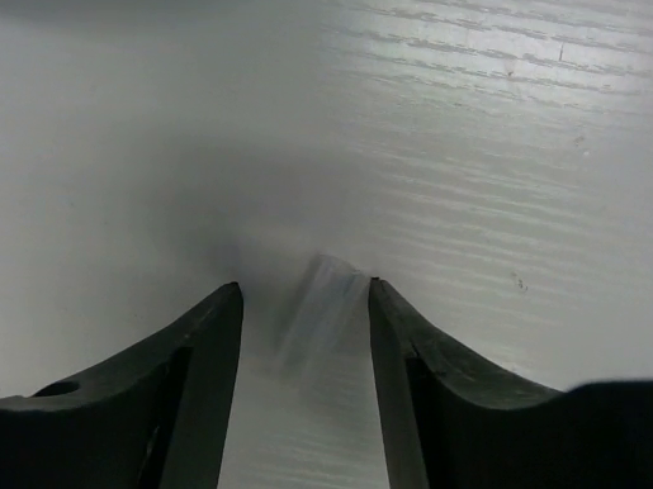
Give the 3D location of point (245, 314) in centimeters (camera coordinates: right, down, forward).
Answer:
(-2.5, 2.2, 15.5)

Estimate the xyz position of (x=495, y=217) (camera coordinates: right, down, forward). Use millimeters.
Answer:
(48, -8, 143)

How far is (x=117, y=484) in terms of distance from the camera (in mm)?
63

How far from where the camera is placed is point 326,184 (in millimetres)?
144

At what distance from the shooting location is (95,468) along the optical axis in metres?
0.057

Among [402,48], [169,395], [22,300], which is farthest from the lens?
[22,300]

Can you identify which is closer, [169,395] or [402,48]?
[169,395]

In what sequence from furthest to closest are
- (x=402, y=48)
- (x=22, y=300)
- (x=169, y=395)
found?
(x=22, y=300)
(x=402, y=48)
(x=169, y=395)

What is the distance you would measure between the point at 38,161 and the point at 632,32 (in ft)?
0.561

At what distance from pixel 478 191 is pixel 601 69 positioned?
0.150 feet

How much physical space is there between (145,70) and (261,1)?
0.038 metres

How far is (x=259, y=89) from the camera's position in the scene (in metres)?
0.139

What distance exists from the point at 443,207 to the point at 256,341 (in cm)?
7.0

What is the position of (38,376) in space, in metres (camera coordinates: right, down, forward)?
(-0.095, 0.044, 0.164)

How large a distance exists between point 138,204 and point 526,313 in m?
0.120

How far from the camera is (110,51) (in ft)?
0.456

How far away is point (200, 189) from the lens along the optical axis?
0.147 m

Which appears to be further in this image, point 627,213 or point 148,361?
point 627,213

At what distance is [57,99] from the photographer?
0.469ft

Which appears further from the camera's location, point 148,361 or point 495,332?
point 495,332

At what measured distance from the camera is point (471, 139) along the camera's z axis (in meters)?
0.139

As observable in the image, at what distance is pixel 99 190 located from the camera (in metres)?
0.148

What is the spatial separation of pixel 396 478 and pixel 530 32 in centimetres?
11.6
